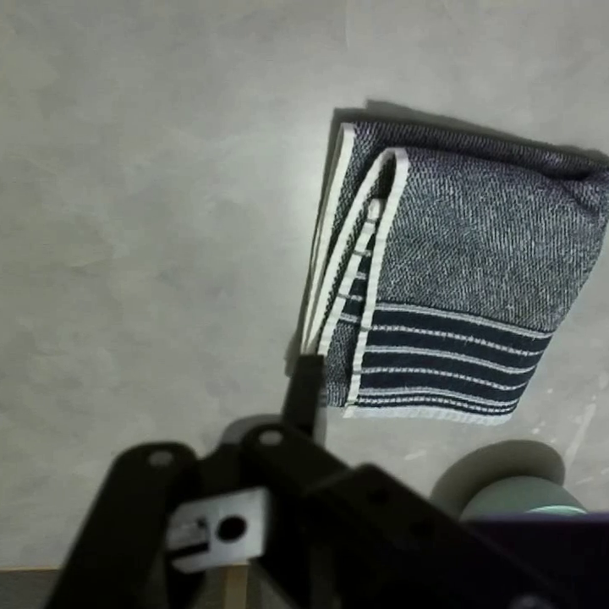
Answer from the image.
**Tell me if the towel is wider than 300 millimetres. True or false?**
False.

**What's the distance to the towel from the camera position? Answer in mm. Number only.**
464

**If I'm looking through this camera, how far away is the table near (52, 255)? Answer in mm. Number only.**
444

